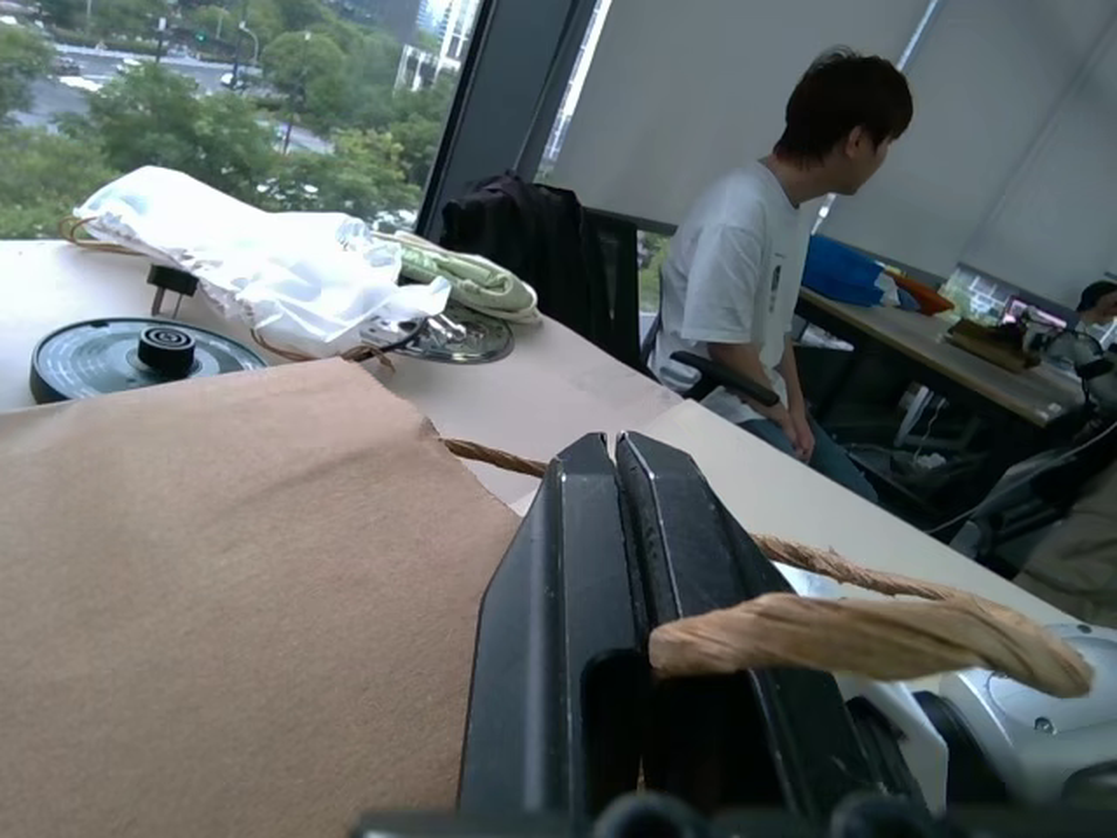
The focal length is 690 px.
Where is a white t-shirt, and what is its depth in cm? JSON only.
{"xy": [739, 248], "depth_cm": 115.6}
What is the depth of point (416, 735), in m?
0.09
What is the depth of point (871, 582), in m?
0.12
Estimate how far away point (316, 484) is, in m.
0.12
